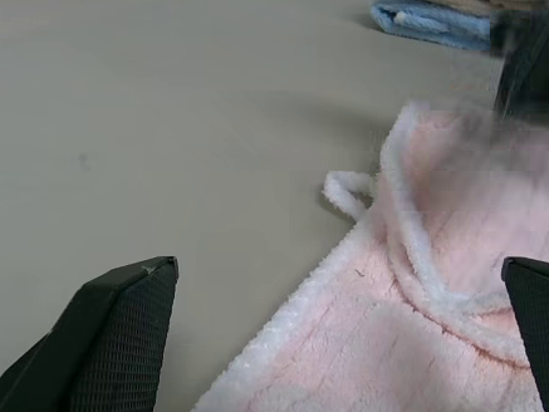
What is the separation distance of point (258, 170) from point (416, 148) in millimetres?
71

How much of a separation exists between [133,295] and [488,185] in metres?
0.163

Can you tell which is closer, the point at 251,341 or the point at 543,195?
the point at 251,341

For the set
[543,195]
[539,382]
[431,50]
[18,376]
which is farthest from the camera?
[431,50]

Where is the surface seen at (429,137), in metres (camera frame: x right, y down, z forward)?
(0.068, -0.030, 0.218)

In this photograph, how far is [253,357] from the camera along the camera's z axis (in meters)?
0.134

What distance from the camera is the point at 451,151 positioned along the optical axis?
0.212 metres

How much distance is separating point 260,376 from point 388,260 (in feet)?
0.211

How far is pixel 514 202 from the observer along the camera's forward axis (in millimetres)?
191

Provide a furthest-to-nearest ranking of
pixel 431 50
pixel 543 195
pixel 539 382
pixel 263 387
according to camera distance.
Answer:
1. pixel 431 50
2. pixel 543 195
3. pixel 263 387
4. pixel 539 382

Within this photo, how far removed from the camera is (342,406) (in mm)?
124

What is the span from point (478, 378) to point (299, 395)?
0.049 meters

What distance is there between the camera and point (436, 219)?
0.602ft

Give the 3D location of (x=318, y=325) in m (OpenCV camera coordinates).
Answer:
(0.013, 0.036, 0.146)

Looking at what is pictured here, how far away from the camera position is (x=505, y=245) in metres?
0.173

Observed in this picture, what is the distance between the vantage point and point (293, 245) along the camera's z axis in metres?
0.182

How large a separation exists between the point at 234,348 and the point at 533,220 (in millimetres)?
123

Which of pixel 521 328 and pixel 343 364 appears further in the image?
pixel 343 364

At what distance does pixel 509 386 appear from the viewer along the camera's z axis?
0.421ft

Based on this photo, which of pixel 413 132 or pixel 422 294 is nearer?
pixel 422 294

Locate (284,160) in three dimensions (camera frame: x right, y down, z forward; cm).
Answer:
(0.5, -2.2, 23.8)

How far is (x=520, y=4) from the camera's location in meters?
0.400

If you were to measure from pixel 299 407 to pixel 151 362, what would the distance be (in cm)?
5.3
